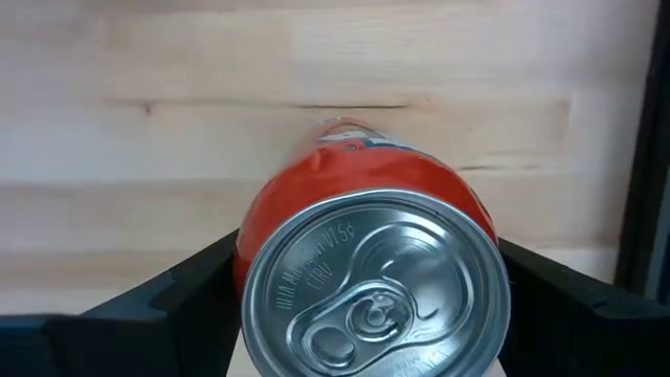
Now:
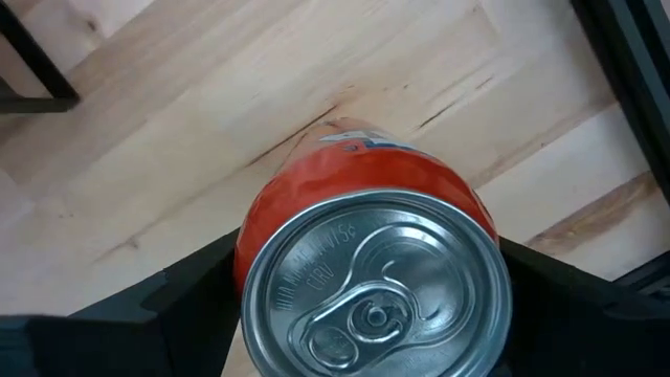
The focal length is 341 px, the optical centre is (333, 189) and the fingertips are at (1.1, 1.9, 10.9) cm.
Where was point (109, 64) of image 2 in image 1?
out of view
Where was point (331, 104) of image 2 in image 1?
[400, 102]
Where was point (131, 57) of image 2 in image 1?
out of view
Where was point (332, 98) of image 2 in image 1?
[402, 99]
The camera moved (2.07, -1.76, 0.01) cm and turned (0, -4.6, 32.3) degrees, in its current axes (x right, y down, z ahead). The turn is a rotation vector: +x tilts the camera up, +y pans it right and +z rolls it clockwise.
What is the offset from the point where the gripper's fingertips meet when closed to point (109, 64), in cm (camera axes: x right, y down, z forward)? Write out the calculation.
Same point in image 1: out of view, so can't triangulate
Depth ≈ 17.6 cm
Right of the camera ≈ -11.7 cm
Down from the camera ≈ -6.6 cm
Offset = (right, down, depth) - fingertips = (-11.7, -6.6, 17.6) - (1.1, 1.9, 10.9) = (-12.8, -8.5, 6.7) cm
Would the fingertips close on that exact spot? no
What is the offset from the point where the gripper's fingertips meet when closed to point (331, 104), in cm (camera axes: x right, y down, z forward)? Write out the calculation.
Same point in image 1: (400, 102)
Lens distortion: small
With the camera's turn undone = (400, 102) rotated by (0, 4.6, -32.3) degrees = (369, 71)
Shift in x = 369 - 331 = 38 px
Pixels from centre = 369 - 333 = 36 px
Depth = (focal length · move right - pixels from centre · move ahead) / shift = (341 · 2.07 - 36 · 0.01) / 38 = (705.87 - 0.36) / 38 = 705.51 / 38 = 18.6 cm
Right of the camera = (x - centre x) · depth / focal length = (331 - 333) · 18.6 / 341 = -0.1 cm
Down from the camera = (y - centre y) · depth / focal length = (104 - 189) · 18.6 / 341 = -4.6 cm
Offset = (right, down, depth) - fingertips = (-0.1, -4.6, 18.6) - (1.1, 1.9, 10.9) = (-1.2, -6.5, 7.7) cm
Would the fingertips close on that exact spot? no
